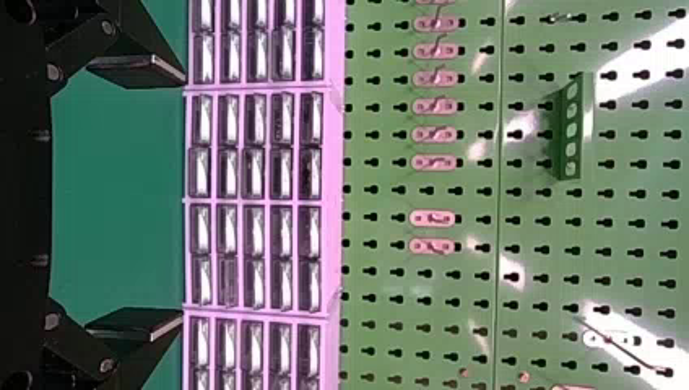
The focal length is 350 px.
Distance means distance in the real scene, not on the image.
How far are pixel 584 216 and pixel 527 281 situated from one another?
0.15m

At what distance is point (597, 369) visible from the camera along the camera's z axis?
0.59 metres

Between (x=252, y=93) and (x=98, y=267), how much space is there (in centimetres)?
29.7

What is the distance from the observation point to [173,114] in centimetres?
50.5

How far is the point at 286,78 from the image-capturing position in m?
0.50

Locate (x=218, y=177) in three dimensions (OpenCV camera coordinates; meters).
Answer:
(-0.189, -0.030, 0.520)

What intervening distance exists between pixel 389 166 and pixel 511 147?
8.40 inches

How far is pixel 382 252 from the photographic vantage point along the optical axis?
63.9cm

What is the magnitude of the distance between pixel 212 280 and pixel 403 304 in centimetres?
33.2

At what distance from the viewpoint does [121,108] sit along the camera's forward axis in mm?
407

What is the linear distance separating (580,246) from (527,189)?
13.1 cm

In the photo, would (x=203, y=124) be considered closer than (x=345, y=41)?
Yes

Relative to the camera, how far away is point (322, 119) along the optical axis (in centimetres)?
49.3

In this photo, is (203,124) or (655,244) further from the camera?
(655,244)

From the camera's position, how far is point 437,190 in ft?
2.05

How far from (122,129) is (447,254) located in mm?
525

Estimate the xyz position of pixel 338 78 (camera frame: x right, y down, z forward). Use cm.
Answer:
(-1.3, -20.2, 59.3)

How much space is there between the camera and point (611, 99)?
585 millimetres

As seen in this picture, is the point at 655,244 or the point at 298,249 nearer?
the point at 298,249

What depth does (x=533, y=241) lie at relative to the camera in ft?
1.98

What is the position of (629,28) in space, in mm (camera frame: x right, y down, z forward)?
(473, -284, 580)
